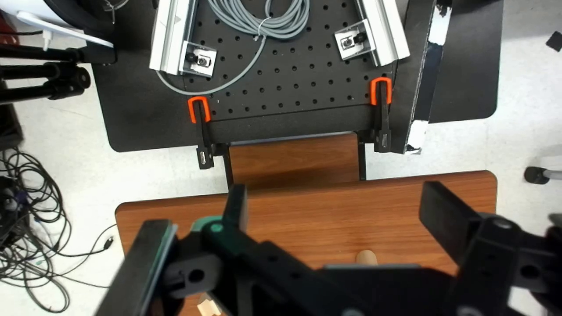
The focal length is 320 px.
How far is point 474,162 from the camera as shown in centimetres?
126.9

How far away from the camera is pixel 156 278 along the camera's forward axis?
8.9cm

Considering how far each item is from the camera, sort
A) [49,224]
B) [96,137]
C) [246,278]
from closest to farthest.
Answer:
1. [246,278]
2. [96,137]
3. [49,224]

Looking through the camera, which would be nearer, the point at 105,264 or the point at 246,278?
the point at 246,278

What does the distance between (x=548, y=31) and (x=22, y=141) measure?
82.71 inches

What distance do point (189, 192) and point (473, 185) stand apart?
1.130 metres

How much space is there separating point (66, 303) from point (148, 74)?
1.613 meters

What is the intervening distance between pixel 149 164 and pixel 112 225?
35.4 cm

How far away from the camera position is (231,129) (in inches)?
20.08

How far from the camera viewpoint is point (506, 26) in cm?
114.3

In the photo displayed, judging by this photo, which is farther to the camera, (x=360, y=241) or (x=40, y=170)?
(x=40, y=170)

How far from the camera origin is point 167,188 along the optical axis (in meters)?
1.384

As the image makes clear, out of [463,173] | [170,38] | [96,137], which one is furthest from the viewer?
[96,137]

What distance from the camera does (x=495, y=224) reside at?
11.6cm

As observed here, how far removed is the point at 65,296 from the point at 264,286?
1.928 metres

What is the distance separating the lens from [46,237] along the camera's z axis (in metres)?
1.491

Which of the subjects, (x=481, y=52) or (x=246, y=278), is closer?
(x=246, y=278)

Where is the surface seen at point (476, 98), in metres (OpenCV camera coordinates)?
(0.290, -0.091, 0.480)

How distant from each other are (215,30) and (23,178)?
1442 millimetres

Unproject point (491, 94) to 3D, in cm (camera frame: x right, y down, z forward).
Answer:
(31.2, -9.5, 47.8)

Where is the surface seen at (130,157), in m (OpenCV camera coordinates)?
(-0.640, -0.007, 1.365)

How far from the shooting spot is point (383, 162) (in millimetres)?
1278

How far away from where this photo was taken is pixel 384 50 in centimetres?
44.8
